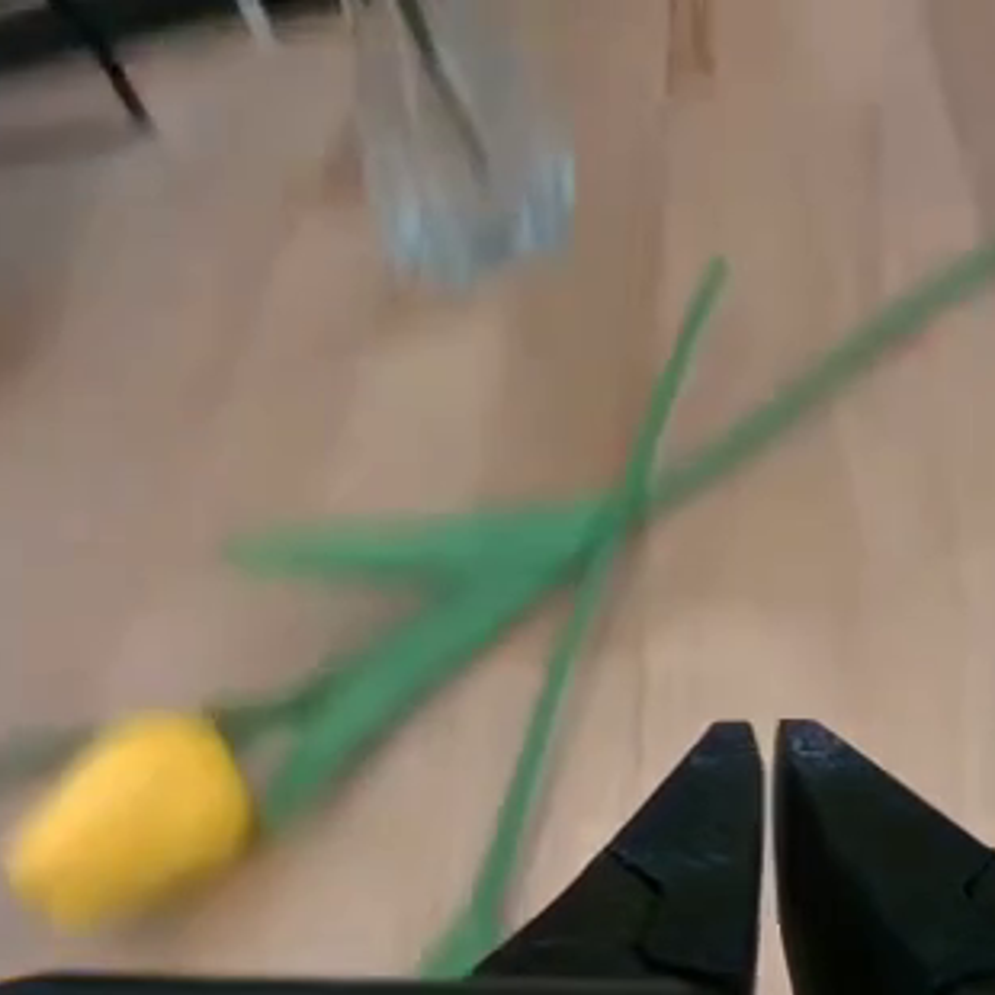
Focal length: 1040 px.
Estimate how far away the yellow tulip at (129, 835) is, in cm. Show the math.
Physical size ~ 3.4 cm
Edge pixels: (86, 749), (164, 904)
Size in pixels = sqrt((164 - 86)**2 + (904 - 749)**2) = 174 px
Distance = focal length * physical size / size in pixels = 1040 * 3.4 / 174 = 20.3 cm
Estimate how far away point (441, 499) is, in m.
0.28
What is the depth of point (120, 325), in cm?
37.5
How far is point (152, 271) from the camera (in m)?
0.40
